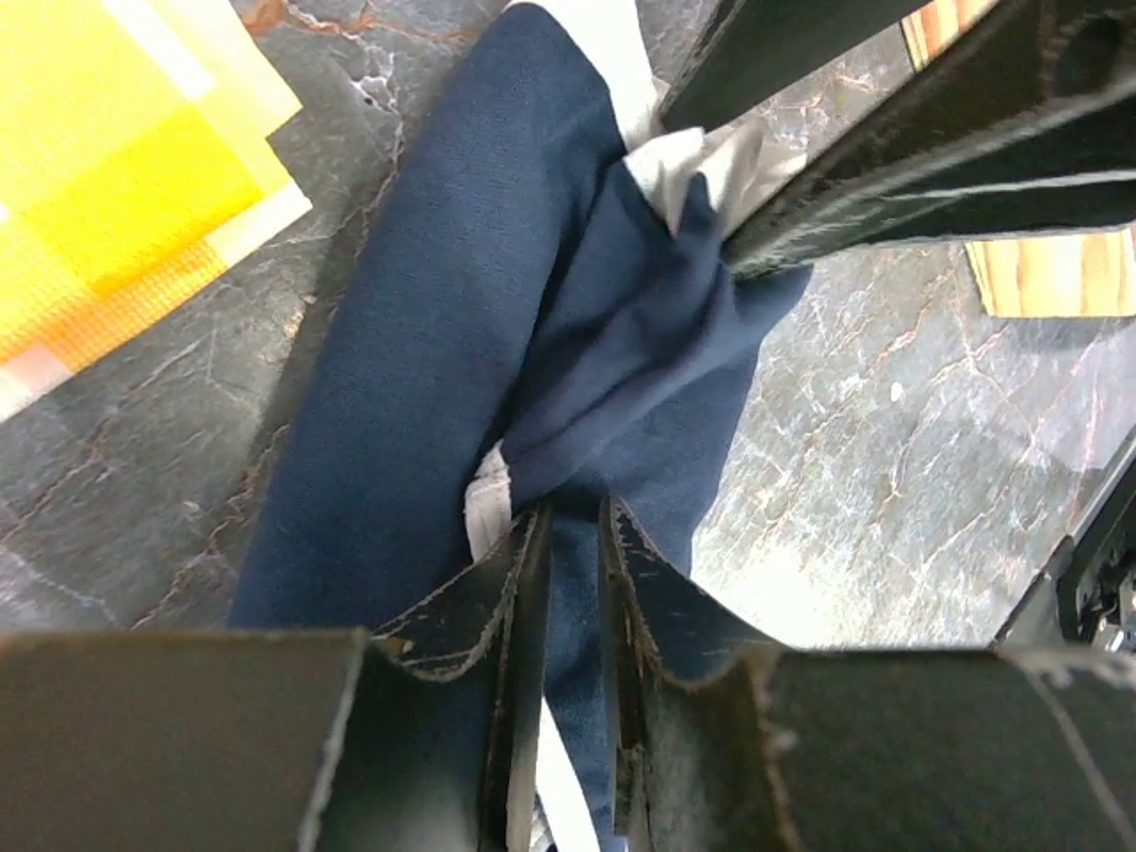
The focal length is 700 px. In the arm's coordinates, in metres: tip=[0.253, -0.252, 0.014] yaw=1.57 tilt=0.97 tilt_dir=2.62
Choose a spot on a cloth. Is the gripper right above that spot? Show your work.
Cloth: at (545, 336)
Spot straight below the gripper: (570, 515)
Error right in the picture: about -0.007 m
Error up in the picture: about 0.038 m
Picture right, in the arm's axes = (cos(yaw), sin(yaw)) = (cos(1.57), sin(1.57)) = (0.001, 1.000)
Picture up, in the arm's axes = (-sin(yaw), cos(yaw)) = (-1.000, 0.001)
Move = error right * picture right + error up * picture up = -0.007 * (0.001, 1.000) + 0.038 * (-1.000, 0.001) = (-0.038, -0.007) m
Goal = tip + move = (0.253, -0.252) + (-0.038, -0.007) = (0.215, -0.259) m
Length of the move = sqrt((-0.038)^2 + (-0.007)^2) = 0.039 m
Lined up (within 0.02 m)? 0.039 >= 0.02, so no
